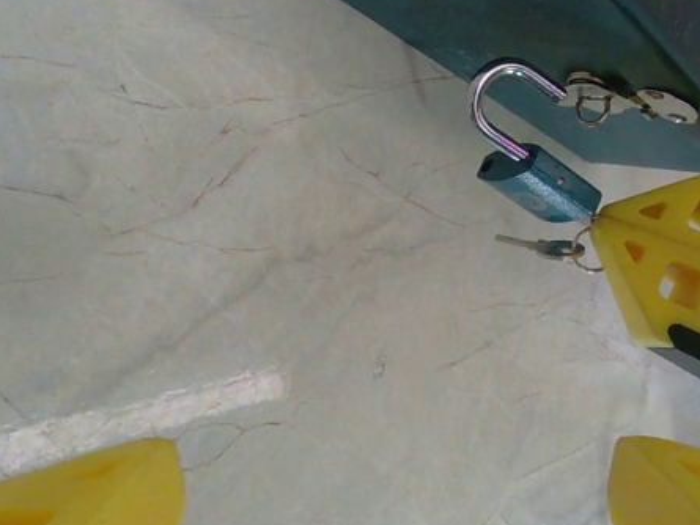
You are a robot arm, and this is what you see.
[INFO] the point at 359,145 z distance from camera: 175 mm
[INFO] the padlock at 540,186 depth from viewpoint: 154 mm
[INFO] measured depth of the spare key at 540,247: 237 mm
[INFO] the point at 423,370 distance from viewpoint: 212 mm
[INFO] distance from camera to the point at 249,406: 170 mm
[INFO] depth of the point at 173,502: 93 mm
